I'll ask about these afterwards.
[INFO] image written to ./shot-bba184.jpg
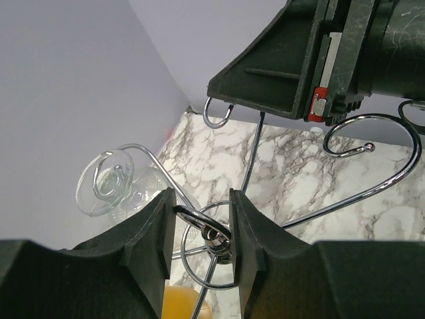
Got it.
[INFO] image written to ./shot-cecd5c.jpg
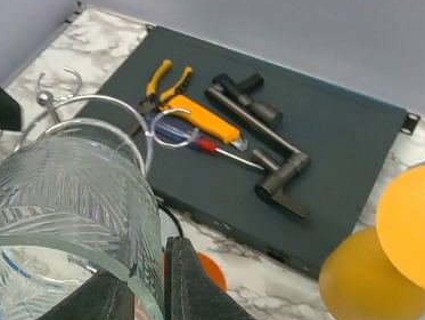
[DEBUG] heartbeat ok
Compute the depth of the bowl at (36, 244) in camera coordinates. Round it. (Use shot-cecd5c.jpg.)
About 10 centimeters.
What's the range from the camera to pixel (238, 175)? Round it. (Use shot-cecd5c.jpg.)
About 62 centimeters.
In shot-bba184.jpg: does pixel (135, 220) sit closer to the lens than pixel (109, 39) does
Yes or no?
Yes.
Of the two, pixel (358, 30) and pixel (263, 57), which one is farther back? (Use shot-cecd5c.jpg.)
Pixel (263, 57).
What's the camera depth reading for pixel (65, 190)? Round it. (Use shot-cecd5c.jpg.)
About 12 centimeters.
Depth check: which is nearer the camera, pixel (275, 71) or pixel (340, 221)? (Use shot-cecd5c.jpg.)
Pixel (340, 221).
